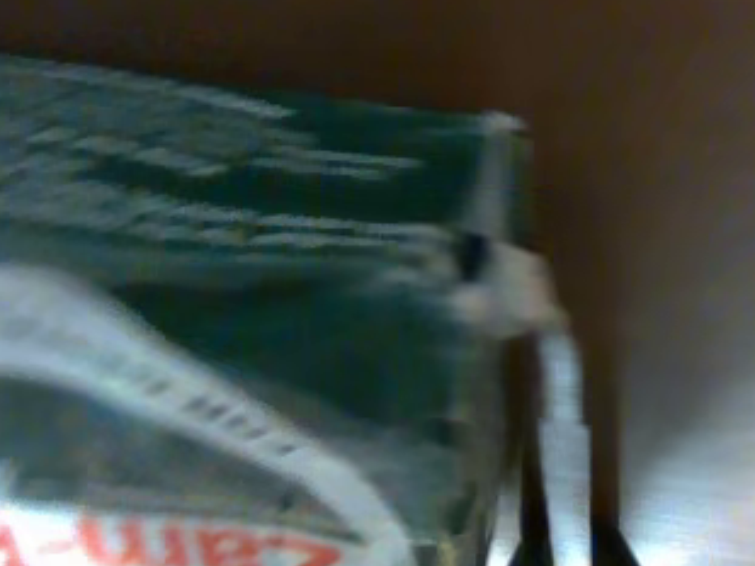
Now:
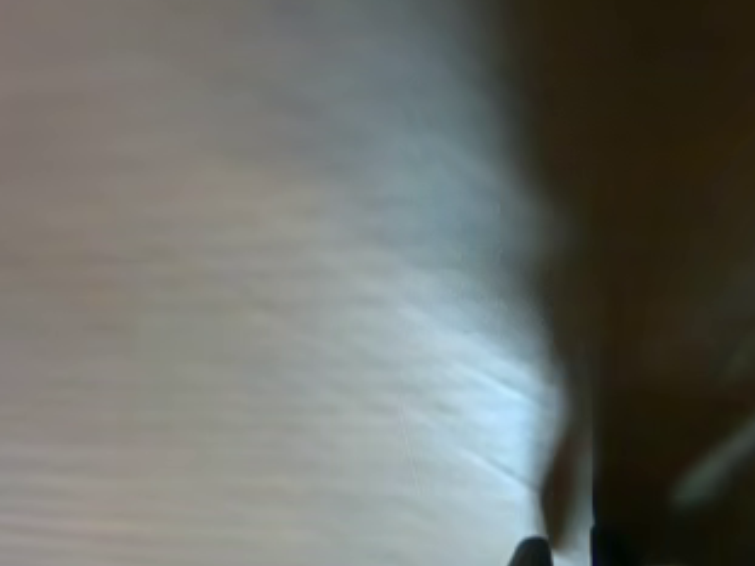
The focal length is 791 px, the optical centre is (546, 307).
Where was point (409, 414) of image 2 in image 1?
out of view
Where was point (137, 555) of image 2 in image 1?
out of view
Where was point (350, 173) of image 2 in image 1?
out of view
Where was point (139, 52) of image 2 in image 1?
out of view
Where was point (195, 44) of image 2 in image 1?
out of view
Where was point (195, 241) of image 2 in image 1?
out of view
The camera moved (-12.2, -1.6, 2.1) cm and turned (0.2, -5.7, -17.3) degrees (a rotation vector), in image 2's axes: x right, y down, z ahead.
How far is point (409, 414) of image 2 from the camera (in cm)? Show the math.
Same point in image 1: out of view, so can't triangulate
Estimated depth ≈ 9.8 cm
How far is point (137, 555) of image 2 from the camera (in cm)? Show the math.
Same point in image 1: out of view, so can't triangulate
Estimated depth ≈ 13.4 cm
